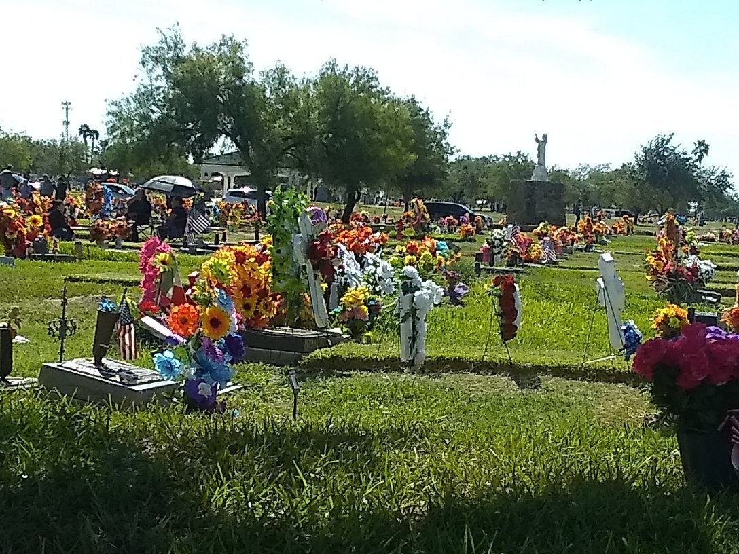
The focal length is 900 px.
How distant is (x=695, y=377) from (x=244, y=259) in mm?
5601

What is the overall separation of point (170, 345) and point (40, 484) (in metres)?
3.65

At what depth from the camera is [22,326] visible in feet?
32.2

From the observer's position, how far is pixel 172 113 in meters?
36.9

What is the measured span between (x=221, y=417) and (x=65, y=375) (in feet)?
4.75

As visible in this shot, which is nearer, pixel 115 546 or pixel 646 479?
pixel 115 546

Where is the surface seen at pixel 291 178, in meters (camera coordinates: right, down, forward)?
(-3.60, -4.50, 41.16)

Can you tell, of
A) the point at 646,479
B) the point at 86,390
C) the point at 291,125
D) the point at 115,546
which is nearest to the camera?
the point at 115,546

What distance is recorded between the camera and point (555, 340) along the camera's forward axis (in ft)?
34.2

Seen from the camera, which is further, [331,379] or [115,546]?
[331,379]

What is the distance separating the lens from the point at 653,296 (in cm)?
1611

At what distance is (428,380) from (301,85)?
109 ft

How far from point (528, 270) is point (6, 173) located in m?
25.7

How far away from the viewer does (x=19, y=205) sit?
66.9 ft

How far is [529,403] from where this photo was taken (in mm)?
7262

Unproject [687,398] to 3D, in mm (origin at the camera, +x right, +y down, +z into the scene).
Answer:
(1459, 560, 4125)

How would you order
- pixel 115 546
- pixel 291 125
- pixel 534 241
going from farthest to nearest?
pixel 291 125, pixel 534 241, pixel 115 546

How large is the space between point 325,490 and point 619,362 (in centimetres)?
571

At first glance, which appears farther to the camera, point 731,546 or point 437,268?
point 437,268

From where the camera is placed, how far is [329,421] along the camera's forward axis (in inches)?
201

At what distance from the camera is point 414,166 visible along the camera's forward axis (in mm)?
53938

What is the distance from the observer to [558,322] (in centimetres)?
1191

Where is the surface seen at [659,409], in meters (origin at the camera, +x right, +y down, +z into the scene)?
(1.41, 0.64, 4.38)
